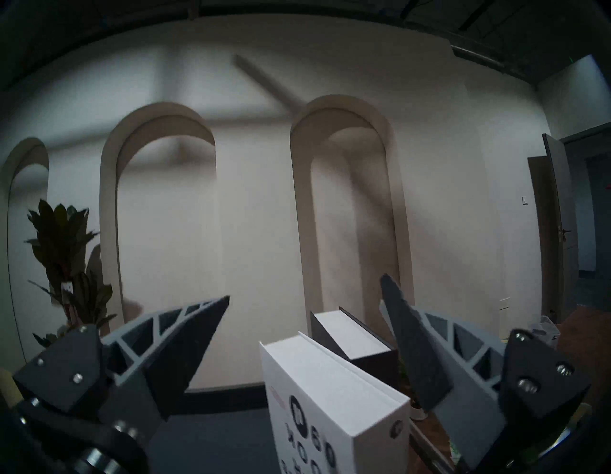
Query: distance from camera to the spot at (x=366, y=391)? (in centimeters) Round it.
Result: 15 cm
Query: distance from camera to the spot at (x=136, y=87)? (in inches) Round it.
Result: 55 in
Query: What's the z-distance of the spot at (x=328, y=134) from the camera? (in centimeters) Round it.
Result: 178 cm
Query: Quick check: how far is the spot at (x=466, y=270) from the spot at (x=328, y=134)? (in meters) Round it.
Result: 1.49 m
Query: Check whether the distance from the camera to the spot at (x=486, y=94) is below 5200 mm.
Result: yes
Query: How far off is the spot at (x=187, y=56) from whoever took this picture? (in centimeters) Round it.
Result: 146 cm
